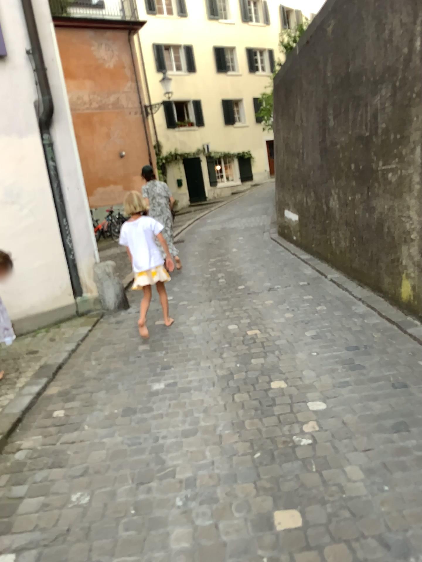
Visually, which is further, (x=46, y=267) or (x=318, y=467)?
(x=46, y=267)

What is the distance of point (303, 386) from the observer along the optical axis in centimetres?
289

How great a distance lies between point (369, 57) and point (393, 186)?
127 cm

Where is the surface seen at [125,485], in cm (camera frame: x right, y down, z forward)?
(-41, 97, 217)

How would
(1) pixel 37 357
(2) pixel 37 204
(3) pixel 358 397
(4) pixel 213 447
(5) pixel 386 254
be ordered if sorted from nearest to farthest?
(4) pixel 213 447 < (3) pixel 358 397 < (1) pixel 37 357 < (5) pixel 386 254 < (2) pixel 37 204

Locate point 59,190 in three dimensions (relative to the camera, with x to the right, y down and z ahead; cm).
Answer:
(-160, -93, 485)

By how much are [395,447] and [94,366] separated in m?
2.23

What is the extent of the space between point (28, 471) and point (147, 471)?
0.63 m

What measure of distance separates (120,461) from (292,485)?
0.88m

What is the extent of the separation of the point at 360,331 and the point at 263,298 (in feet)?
4.29

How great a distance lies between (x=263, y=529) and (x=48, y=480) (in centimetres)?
110

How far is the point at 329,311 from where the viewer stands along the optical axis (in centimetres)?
418

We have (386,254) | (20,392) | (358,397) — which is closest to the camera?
(358,397)

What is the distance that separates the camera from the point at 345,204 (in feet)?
16.4

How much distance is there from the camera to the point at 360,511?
6.05ft

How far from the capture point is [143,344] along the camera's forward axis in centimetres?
390

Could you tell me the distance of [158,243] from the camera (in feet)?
13.7

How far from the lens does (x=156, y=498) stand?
206 cm

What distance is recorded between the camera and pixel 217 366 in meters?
3.33

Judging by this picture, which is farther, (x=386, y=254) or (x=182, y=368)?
(x=386, y=254)

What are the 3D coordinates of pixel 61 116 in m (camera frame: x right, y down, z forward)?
(-1.57, -1.70, 4.81)

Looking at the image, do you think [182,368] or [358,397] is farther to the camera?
[182,368]

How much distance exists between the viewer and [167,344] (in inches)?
151
